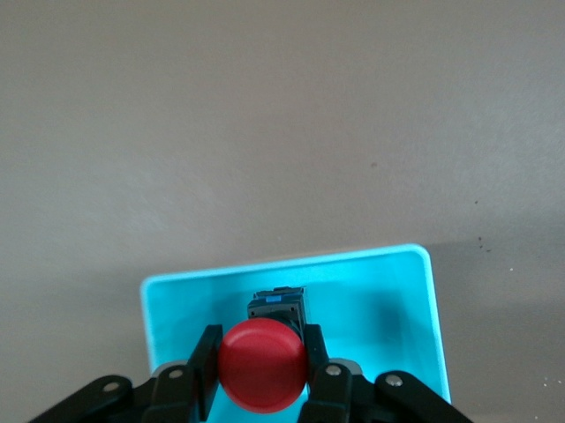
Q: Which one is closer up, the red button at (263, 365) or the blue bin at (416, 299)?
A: That's the red button.
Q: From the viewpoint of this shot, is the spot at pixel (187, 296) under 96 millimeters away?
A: no
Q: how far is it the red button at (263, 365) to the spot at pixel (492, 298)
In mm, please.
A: About 161 millimeters, straight-line.
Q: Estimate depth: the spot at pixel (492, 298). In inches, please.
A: 8.5 inches or so.
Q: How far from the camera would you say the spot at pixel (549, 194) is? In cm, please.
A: 21.1 centimeters or so.
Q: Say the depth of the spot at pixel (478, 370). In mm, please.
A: The camera is 215 millimeters from the spot at pixel (478, 370).
